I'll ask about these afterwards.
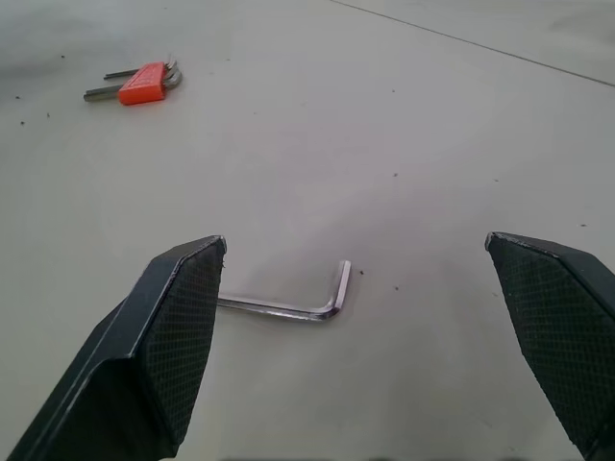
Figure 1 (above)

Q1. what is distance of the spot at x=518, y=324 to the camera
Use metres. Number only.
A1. 0.087

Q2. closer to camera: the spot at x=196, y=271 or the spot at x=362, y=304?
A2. spot at x=196, y=271

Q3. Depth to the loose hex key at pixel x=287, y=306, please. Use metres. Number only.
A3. 0.145

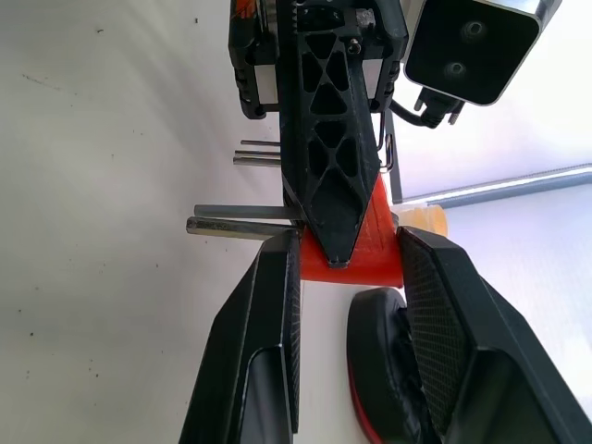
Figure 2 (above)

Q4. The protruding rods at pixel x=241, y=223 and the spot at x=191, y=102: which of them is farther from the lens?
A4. spot at x=191, y=102

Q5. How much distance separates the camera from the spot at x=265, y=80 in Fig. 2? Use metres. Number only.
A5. 0.120

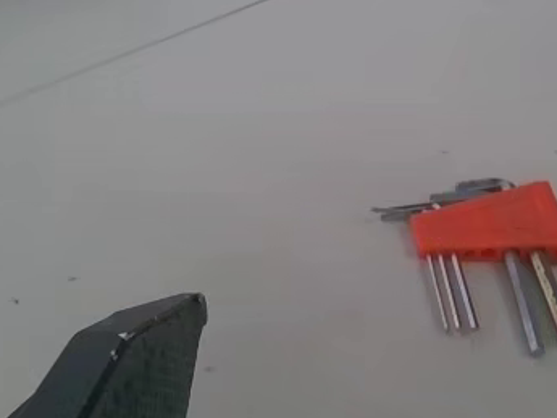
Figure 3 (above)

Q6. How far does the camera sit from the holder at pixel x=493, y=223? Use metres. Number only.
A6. 0.192

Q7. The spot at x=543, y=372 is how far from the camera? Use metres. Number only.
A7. 0.160

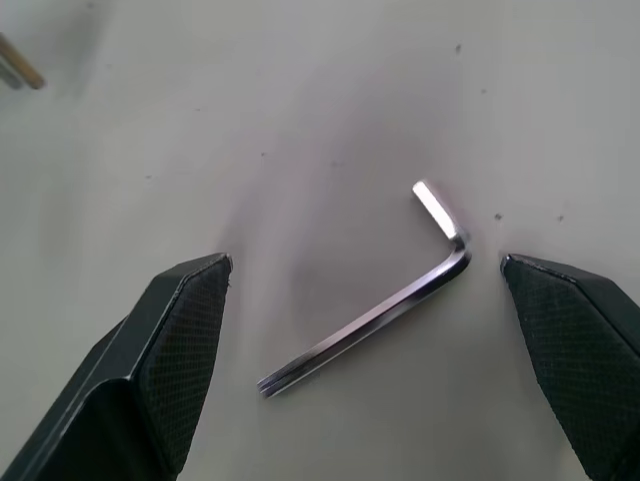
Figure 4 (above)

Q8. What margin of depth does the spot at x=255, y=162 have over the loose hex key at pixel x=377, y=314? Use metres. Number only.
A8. 0.023

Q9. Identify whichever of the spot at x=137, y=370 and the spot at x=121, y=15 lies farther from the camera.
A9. spot at x=121, y=15

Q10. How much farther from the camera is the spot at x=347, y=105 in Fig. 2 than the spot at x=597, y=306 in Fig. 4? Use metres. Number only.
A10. 0.031

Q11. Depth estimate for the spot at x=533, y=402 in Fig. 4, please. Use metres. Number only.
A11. 0.088

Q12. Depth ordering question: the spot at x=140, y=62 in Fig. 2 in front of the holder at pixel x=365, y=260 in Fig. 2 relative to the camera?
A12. no

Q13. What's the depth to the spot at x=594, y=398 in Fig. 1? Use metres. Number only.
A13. 0.063

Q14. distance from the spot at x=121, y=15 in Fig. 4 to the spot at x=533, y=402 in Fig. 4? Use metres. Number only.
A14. 0.195

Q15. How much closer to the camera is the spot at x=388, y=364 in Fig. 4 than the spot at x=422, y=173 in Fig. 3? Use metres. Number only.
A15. 0.122

